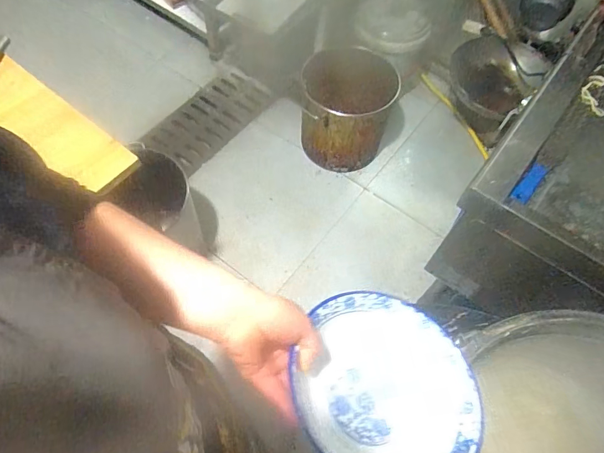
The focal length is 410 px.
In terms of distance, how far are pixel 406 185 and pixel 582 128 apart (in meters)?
0.858

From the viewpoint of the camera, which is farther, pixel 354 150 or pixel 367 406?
pixel 354 150

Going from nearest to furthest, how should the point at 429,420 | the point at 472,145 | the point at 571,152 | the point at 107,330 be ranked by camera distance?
the point at 107,330
the point at 429,420
the point at 571,152
the point at 472,145

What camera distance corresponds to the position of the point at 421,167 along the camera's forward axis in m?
1.775

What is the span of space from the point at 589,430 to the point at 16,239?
0.851 meters

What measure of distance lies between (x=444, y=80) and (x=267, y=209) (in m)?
1.035

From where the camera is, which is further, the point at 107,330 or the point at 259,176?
the point at 259,176

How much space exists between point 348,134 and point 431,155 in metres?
0.453

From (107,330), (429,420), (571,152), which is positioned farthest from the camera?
(571,152)

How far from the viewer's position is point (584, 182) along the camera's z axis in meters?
0.837

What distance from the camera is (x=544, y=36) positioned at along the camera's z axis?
1714 millimetres

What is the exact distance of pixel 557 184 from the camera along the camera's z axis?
0.825m

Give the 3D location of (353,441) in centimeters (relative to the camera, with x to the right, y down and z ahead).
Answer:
(5.4, 22.5, 43.5)

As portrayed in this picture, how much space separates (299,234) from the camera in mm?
1527

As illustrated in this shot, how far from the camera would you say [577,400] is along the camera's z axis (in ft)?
2.359

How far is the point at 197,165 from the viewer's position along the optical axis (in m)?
1.726

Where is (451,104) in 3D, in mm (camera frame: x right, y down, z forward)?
(665, -542, 1840)

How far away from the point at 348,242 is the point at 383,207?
0.751 feet

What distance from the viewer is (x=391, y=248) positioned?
4.979 ft

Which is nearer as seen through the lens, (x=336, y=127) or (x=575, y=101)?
(x=575, y=101)

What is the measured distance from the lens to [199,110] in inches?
70.27

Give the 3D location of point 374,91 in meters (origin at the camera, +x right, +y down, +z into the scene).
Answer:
(0.254, -0.471, 1.448)

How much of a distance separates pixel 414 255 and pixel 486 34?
1072mm
